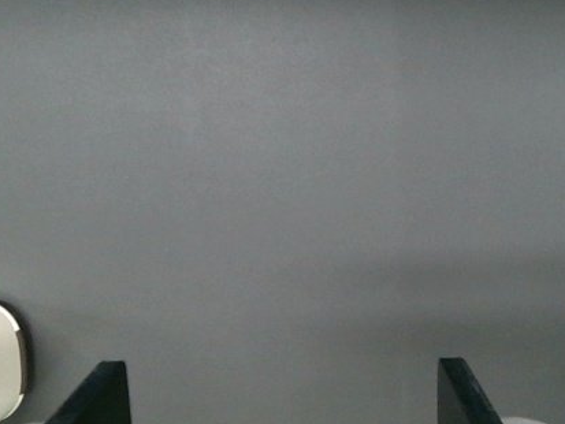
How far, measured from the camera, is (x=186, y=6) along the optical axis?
1.762ft

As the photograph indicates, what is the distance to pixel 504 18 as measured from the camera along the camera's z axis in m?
0.509

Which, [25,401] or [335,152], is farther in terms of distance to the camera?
[25,401]

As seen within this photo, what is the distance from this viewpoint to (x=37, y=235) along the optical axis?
581 mm

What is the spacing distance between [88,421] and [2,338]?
49.6 centimetres

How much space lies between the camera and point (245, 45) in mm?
536

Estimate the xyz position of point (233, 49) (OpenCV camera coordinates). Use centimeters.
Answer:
(-4.9, -16.5, 53.8)

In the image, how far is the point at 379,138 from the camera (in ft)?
1.755

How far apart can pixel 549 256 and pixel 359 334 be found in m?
0.214

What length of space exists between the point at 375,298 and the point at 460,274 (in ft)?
0.302

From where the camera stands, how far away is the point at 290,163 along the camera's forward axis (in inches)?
21.52

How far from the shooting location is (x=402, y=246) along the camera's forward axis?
0.546 meters

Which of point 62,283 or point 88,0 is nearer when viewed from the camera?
point 88,0

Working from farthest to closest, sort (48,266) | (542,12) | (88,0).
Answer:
(48,266) → (88,0) → (542,12)

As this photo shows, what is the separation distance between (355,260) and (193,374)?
0.700 ft

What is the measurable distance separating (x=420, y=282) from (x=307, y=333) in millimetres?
131

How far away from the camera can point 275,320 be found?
0.568 metres

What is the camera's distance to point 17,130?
56.9 cm

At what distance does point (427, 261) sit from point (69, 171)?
387 mm

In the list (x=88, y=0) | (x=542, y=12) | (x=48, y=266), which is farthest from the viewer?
(x=48, y=266)

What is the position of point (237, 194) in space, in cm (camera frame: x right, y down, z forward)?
(-4.6, -1.8, 55.6)

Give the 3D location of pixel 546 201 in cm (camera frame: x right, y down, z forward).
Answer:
(27.2, -1.0, 52.7)
